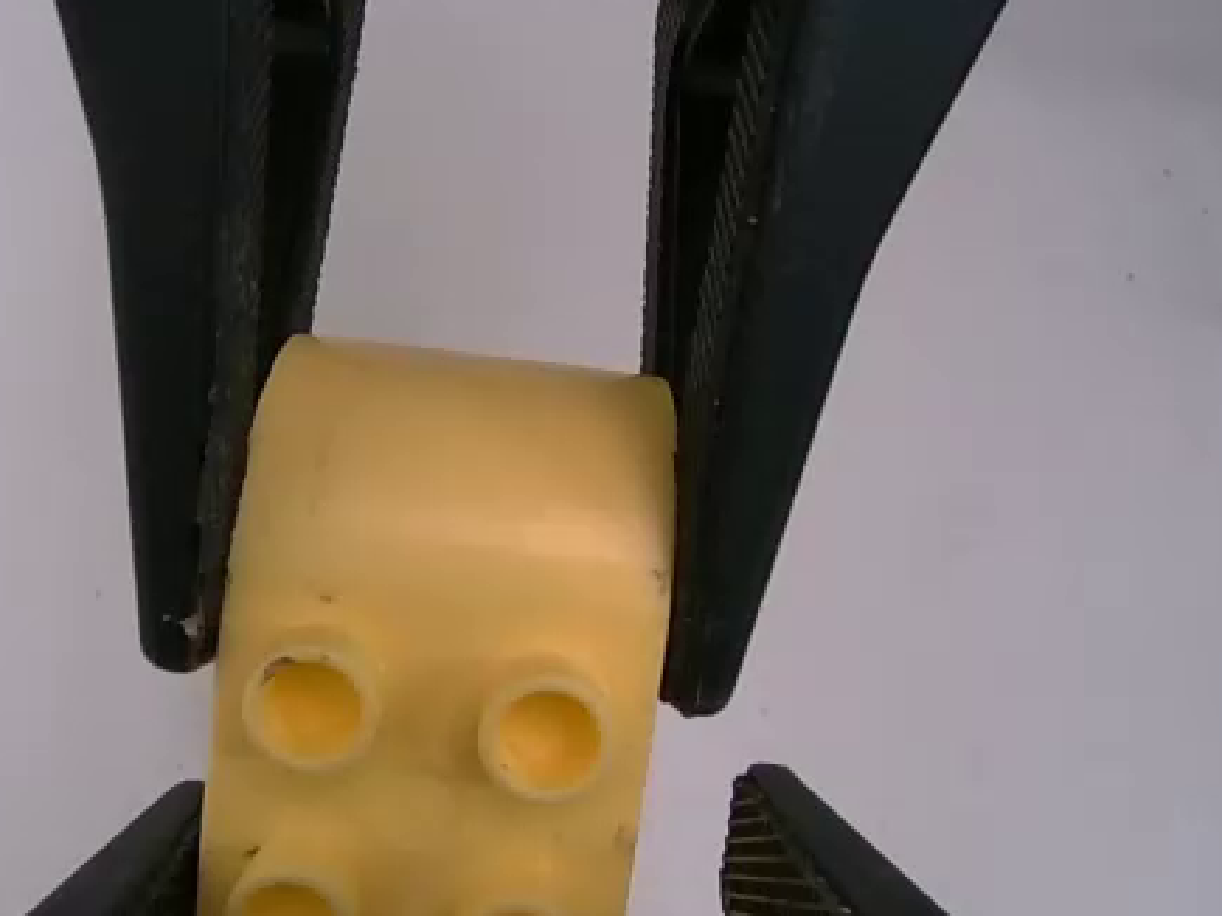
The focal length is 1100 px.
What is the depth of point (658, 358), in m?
0.099
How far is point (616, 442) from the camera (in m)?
0.081
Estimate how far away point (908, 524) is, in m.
0.293
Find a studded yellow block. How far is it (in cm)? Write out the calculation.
Pixel: (450, 599)
Endpoints: (221, 652), (656, 707)
Span in pixels = sqrt((656 - 221)**2 + (707 - 652)**2) = 438 px
Physical span ~ 3.1 cm
Depth = focal length * physical span / span in pixels = 1100 * 3.1 / 438 = 7.8 cm
